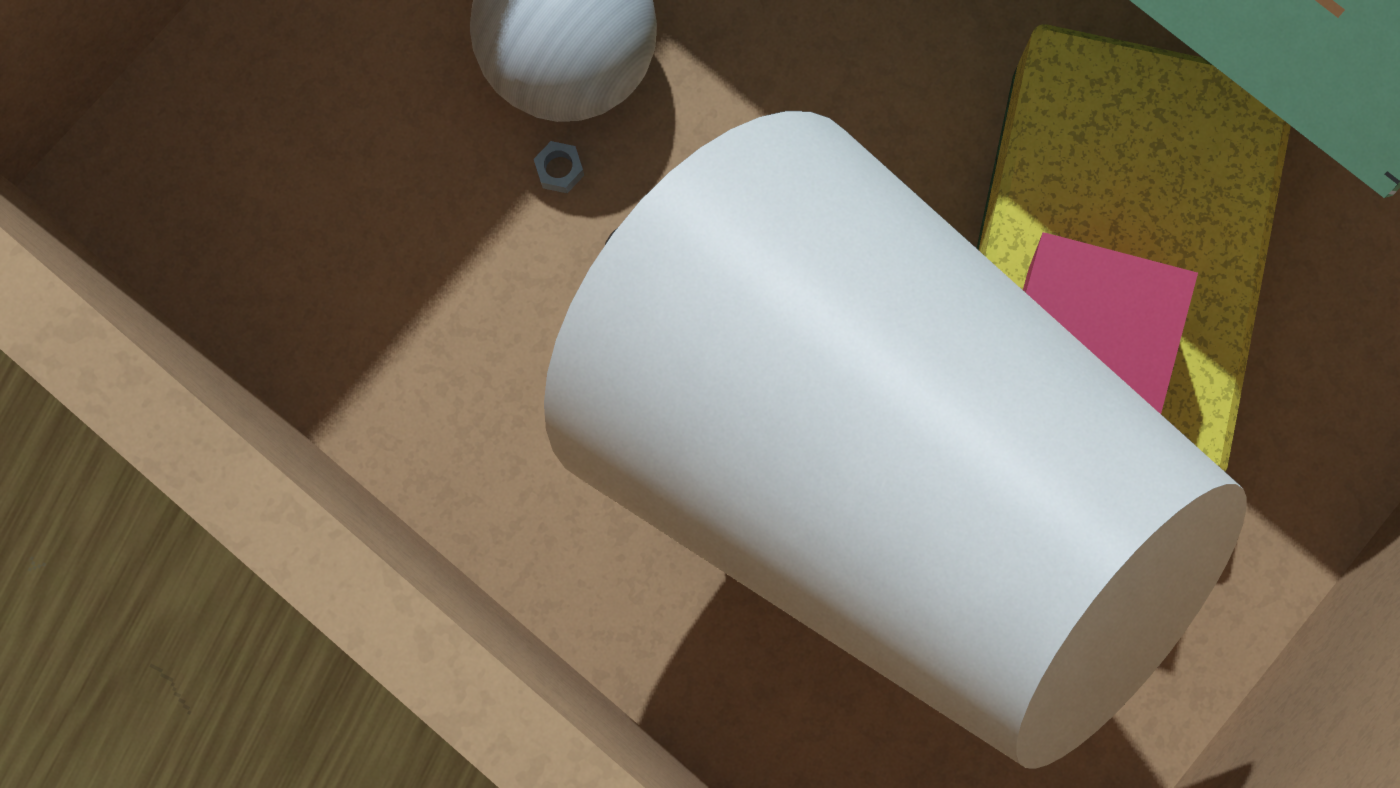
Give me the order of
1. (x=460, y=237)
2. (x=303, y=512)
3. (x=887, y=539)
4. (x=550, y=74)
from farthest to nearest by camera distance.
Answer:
(x=460, y=237) → (x=550, y=74) → (x=887, y=539) → (x=303, y=512)

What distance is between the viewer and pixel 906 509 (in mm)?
293

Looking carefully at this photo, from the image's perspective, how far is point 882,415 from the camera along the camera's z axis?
296 millimetres

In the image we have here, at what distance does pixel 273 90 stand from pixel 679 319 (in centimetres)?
15.9

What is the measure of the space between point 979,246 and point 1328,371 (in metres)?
0.081

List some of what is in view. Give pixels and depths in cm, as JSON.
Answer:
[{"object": "nut", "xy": [551, 154], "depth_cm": 42.1}]

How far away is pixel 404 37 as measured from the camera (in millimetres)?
429

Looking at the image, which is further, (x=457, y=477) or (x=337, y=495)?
(x=457, y=477)

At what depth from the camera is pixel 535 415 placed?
0.415 meters

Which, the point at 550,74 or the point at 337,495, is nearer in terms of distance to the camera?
the point at 337,495

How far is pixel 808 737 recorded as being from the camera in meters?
0.403

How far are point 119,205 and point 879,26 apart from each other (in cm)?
17.4

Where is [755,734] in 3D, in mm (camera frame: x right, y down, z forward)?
(12, 72, 403)

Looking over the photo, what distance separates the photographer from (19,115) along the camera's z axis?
0.404m

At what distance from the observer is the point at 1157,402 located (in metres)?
0.352

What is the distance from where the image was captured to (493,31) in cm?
39.4

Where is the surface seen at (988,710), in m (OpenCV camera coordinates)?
(0.045, 0.049, 0.294)

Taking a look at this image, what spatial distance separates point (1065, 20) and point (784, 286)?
0.505 feet
